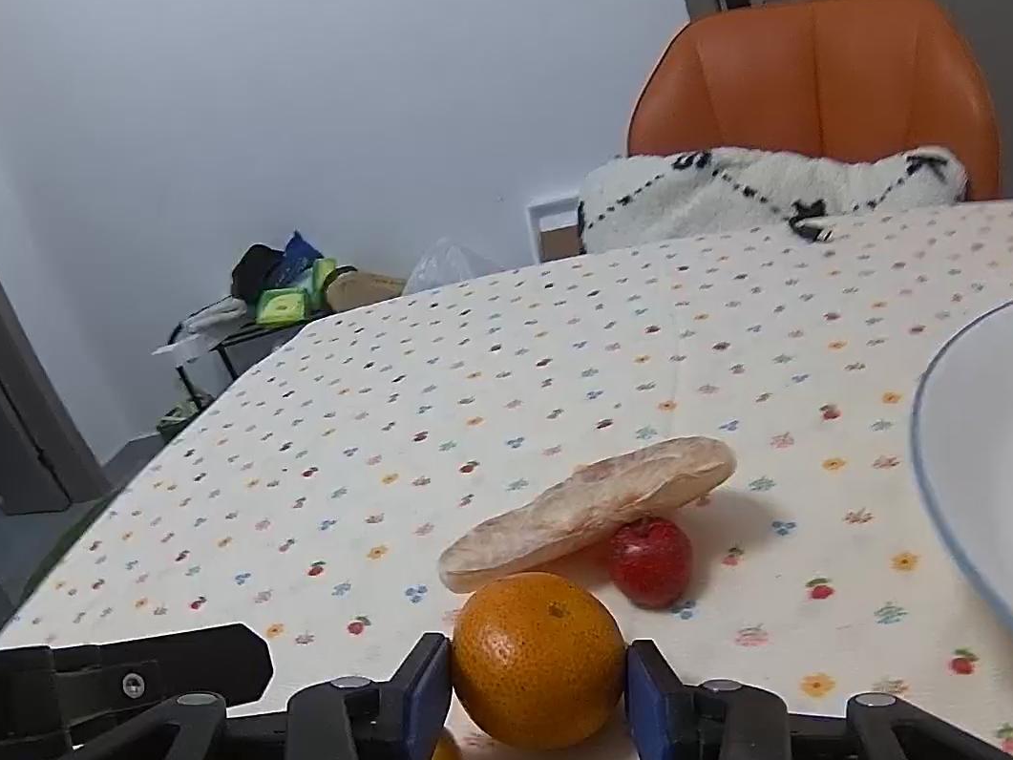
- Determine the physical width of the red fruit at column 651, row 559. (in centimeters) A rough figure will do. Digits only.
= 2
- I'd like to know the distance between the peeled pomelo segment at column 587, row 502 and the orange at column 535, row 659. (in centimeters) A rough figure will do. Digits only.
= 8
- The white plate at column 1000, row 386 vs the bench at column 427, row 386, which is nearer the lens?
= white plate
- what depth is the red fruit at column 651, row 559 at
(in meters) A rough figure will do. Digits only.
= 0.18
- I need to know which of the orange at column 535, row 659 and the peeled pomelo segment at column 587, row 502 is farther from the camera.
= peeled pomelo segment
